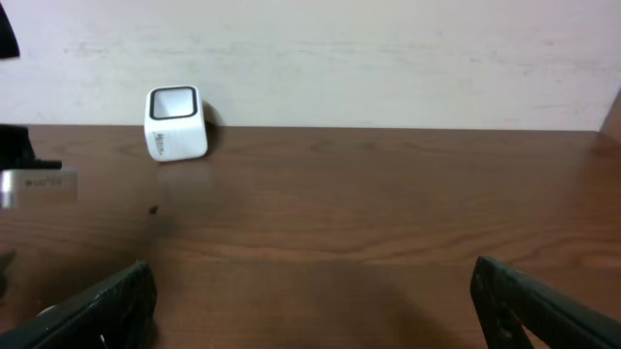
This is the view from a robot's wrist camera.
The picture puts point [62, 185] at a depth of 20.0 cm.
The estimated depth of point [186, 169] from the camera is 47.7 cm.
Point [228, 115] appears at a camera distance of 60.5 cm.
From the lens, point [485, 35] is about 52.4 cm away.
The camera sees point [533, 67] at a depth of 54.9 cm.
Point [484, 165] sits 49.6 cm from the camera.
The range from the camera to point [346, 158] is 50.8 cm.
